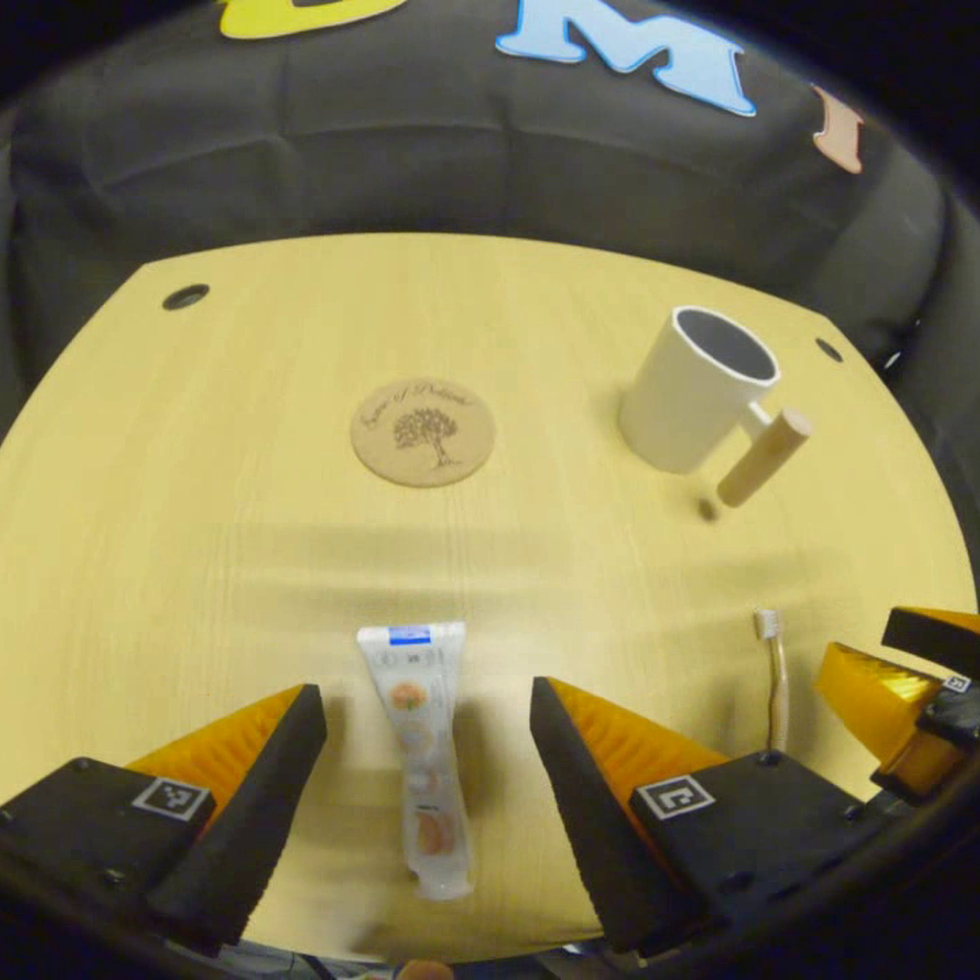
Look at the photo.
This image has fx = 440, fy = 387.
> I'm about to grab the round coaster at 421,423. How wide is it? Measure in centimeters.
Around 10.8 centimeters, I'd say.
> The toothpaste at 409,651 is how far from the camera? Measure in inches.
I'd say 8.0 inches.
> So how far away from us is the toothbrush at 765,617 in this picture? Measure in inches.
9.3 inches.
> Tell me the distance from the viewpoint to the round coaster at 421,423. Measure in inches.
12.9 inches.
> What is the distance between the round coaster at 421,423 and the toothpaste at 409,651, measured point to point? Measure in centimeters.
Around 19.4 centimeters, point to point.
